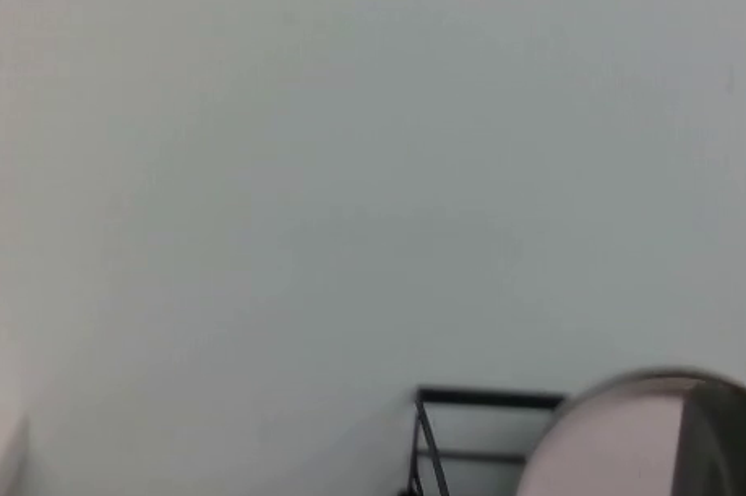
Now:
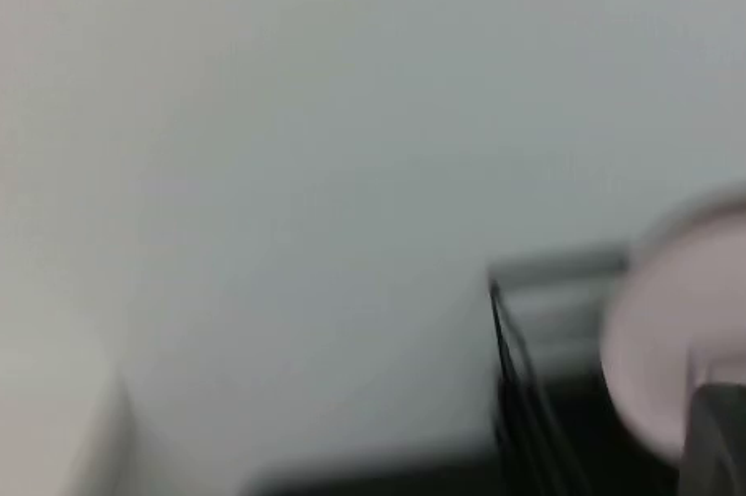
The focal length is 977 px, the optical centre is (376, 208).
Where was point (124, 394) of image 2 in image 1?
[25, 439]
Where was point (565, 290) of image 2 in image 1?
[486, 436]
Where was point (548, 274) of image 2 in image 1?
[476, 418]
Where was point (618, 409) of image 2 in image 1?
out of view
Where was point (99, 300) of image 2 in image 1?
[30, 339]
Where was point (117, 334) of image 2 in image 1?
[38, 377]
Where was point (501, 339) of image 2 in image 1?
[416, 471]
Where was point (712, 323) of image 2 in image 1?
out of view
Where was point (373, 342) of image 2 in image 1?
[290, 445]
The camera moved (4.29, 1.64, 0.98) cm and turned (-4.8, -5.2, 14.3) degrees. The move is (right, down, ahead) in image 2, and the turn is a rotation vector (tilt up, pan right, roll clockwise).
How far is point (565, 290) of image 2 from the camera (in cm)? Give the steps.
Same point in image 1: (486, 436)
Lens distortion: small
Without the rotation = (486, 436) rotated by (4.8, 5.2, -14.3) degrees = (617, 310)
Parallax in x = 617 - 565 = 52 px
Pixels from centre = 617 - 376 = 241 px
Depth = (focal length · move right - pixels from centre · move ahead) / parallax = (977 · 4.29 - 241 · 0.98) / 52 = (4191.33 - 236.18) / 52 = 3955.15 / 52 = 76.1 cm
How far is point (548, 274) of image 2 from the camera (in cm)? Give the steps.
Same point in image 1: (476, 418)
Lens distortion: small
Without the rotation = (476, 418) rotated by (4.8, 5.2, -14.3) degrees = (603, 295)
Parallax in x = 603 - 548 = 55 px
Pixels from centre = 603 - 376 = 227 px
Depth = (focal length · move right - pixels from centre · move ahead) / parallax = (977 · 4.29 - 227 · 0.98) / 55 = (4191.33 - 222.46) / 55 = 3968.87 / 55 = 72.2 cm
